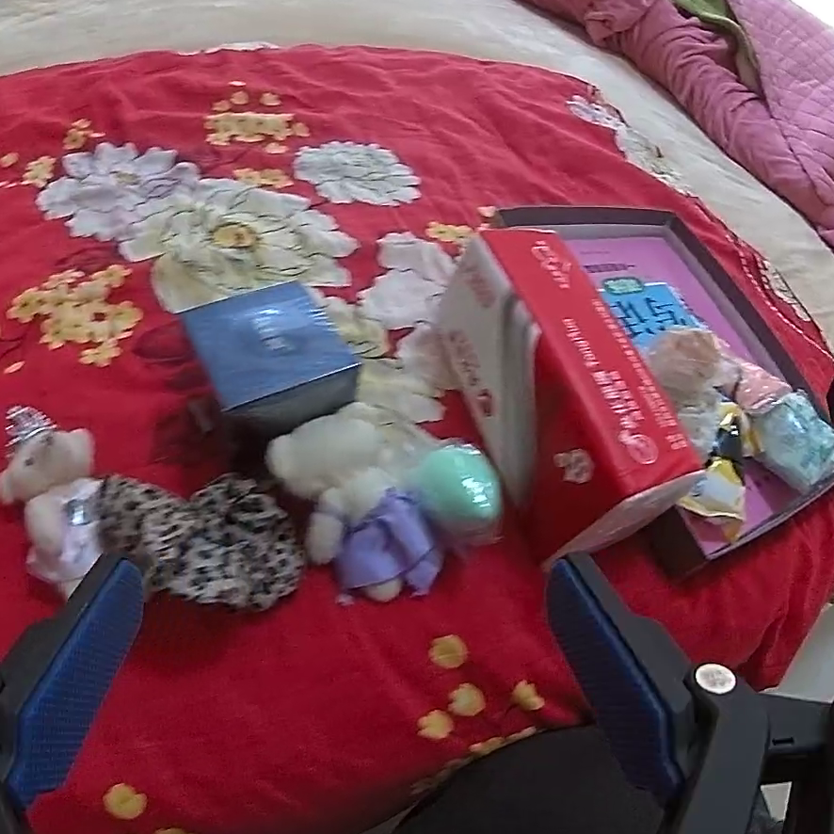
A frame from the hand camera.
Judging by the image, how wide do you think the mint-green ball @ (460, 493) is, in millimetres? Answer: 40
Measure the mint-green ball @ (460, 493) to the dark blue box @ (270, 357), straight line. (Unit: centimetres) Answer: 11.4
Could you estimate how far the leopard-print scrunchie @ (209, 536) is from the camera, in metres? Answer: 0.250
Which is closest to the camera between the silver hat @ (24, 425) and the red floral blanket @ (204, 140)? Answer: silver hat
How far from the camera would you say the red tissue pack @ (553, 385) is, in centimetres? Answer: 27.4
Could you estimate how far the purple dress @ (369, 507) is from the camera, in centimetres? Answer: 27.8
